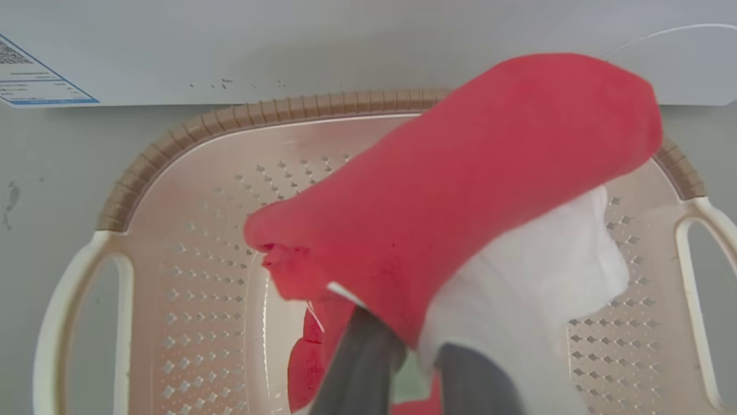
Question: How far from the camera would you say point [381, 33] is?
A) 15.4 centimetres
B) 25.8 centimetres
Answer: B

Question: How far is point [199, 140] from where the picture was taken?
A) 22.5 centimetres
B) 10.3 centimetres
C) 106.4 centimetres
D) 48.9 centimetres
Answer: A

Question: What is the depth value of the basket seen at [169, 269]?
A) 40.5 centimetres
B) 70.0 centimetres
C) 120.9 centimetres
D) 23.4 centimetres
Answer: D

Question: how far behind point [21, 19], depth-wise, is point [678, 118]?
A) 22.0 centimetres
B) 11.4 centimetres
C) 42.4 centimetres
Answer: B

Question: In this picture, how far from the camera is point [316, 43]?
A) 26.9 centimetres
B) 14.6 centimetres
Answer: A

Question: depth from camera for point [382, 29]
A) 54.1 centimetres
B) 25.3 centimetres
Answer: B

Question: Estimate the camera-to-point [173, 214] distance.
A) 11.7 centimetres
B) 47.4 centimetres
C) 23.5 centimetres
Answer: C

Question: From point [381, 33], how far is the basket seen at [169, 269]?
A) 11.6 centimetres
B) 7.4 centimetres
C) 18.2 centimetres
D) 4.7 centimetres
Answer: C

